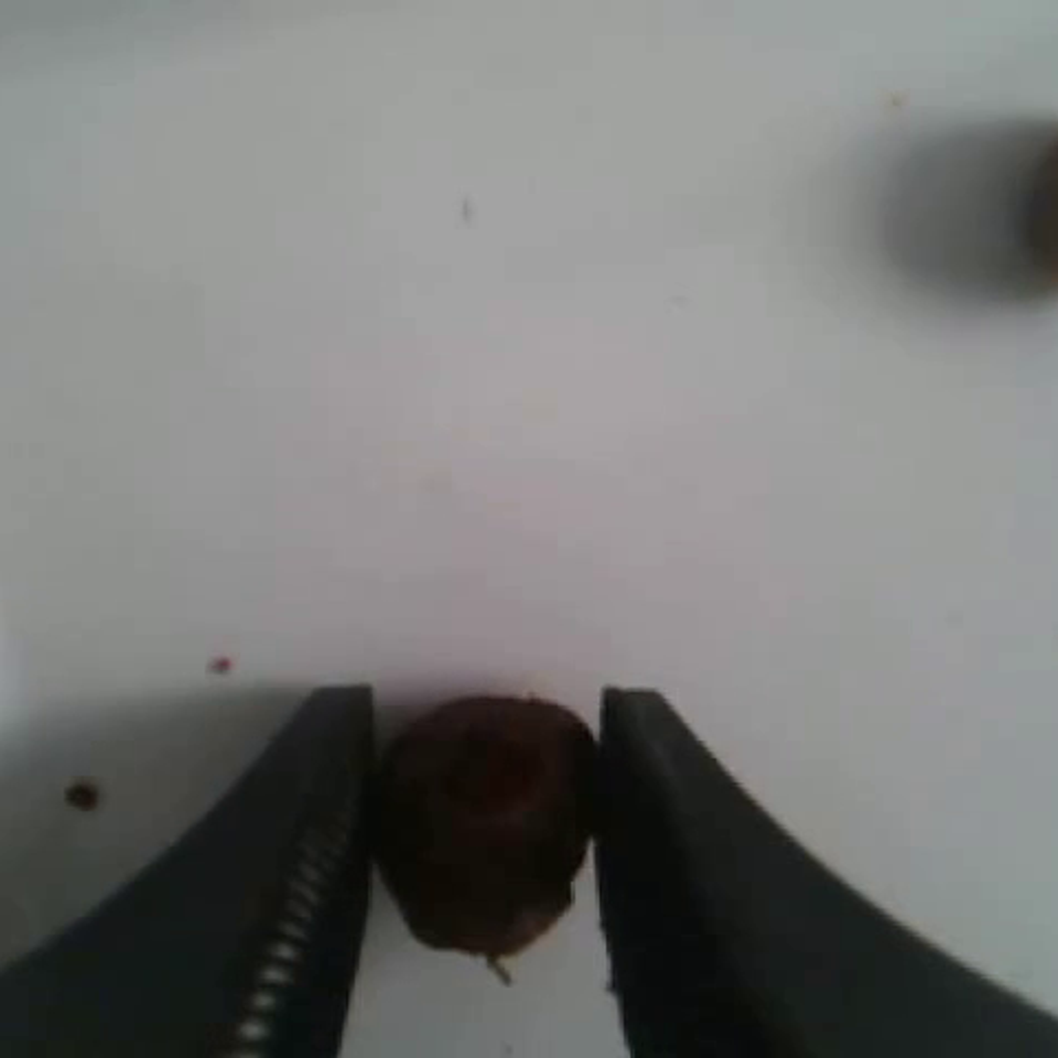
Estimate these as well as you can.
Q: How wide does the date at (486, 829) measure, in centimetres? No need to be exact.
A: Roughly 2 centimetres.
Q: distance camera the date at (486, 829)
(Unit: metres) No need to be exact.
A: Around 0.10 metres.
